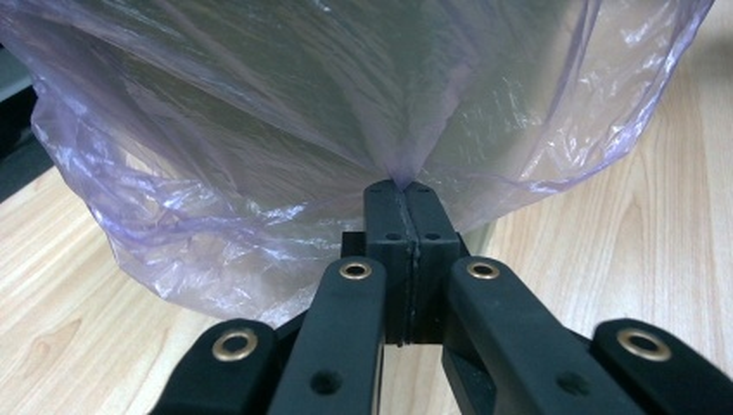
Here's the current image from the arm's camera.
I'm wondering how far pixel [662, 298] is from pixel [87, 350]. In meters, please. Use a full sentence.
In the real scene, pixel [87, 350] and pixel [662, 298] are separated by 0.33m, point to point.

Estimate the camera's range to pixel [152, 327]. In meters, please. Use a full sentence.
Along the camera's viewing axis, pixel [152, 327] is 0.23m out.

What depth does the camera see pixel [528, 220] at? In meters, please. Use a full sentence.
The distance between the lens and pixel [528, 220] is 0.24m.

